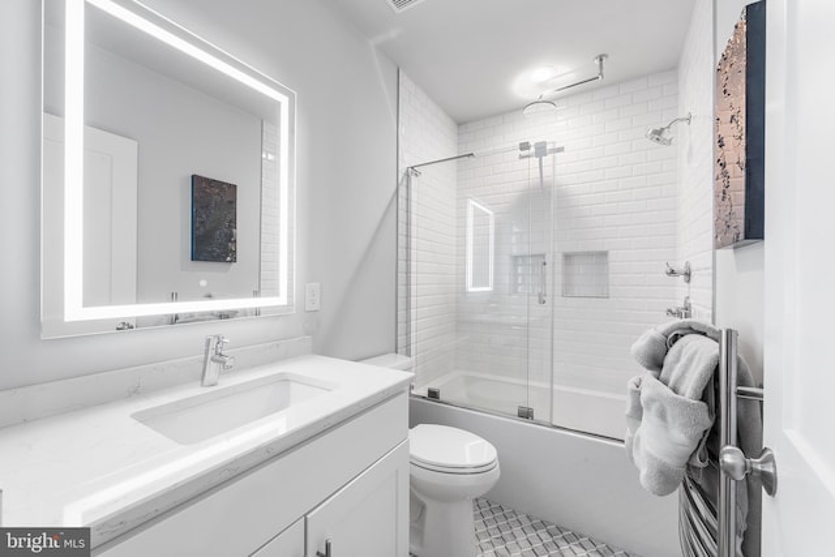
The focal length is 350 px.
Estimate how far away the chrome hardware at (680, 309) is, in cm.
184.1
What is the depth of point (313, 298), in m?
1.616
